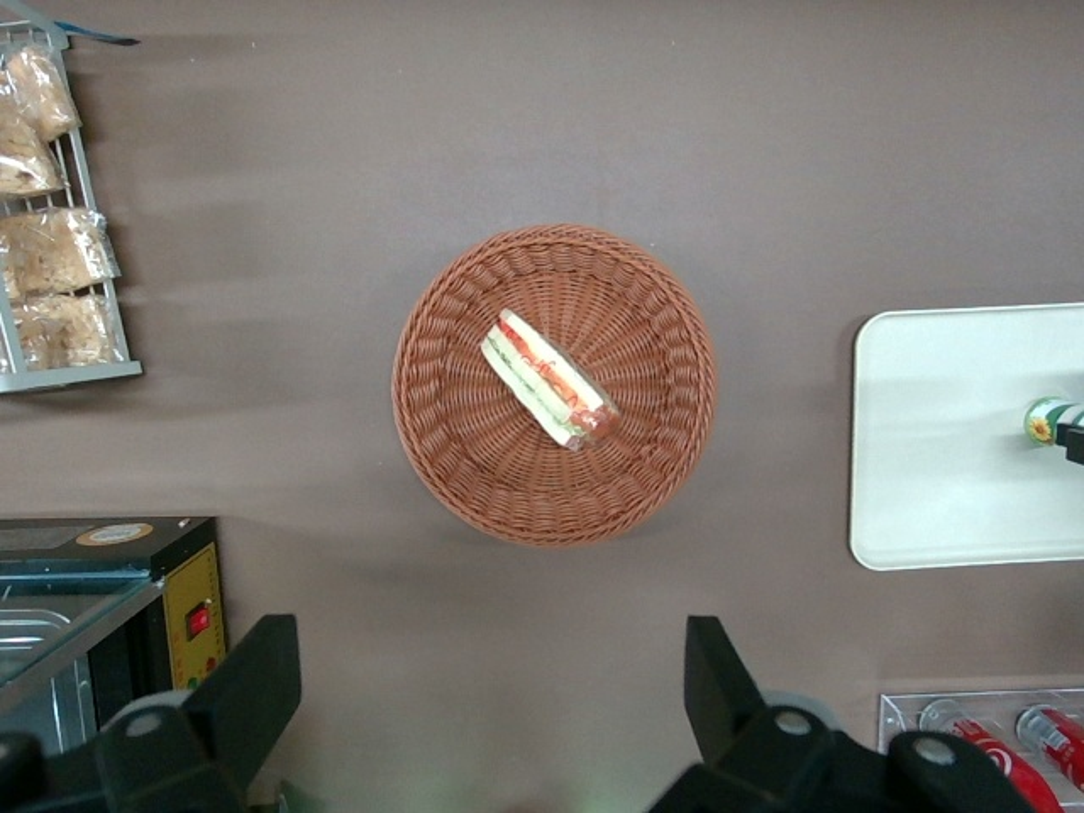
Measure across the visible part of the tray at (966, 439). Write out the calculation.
Actual size ≈ 25.4 cm
Edge pixels: (966, 309), (966, 564)
Size in pixels = 564 - 309 = 255 px
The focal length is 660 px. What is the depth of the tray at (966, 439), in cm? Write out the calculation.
Distance from the camera = focal length × actual size / size in pixels = 660 × 25.4 / 255 = 65.7 cm
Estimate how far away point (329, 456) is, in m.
0.631
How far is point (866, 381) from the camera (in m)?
0.624
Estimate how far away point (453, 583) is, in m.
0.651
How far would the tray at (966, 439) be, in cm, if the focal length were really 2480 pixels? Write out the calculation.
Distance from the camera = focal length × actual size / size in pixels = 2480 × 25.4 / 255 = 247.0 cm
